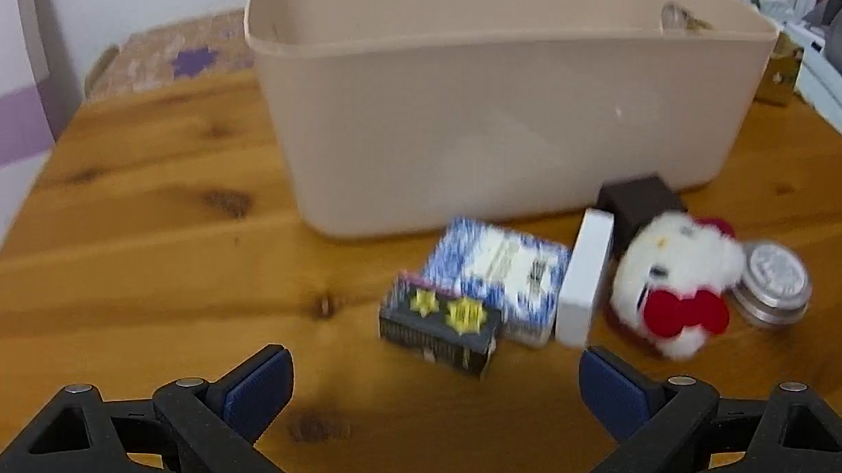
Query: At the same range, which of the beige bin seen at (437, 79) or the black starred box seen at (452, 330) would return fewer points to a depth camera?
Result: The black starred box.
Query: If each were laid down on its own shelf, which would need the longer shelf, the beige bin seen at (437, 79) or the black starred box seen at (452, 330)?
Result: The beige bin.
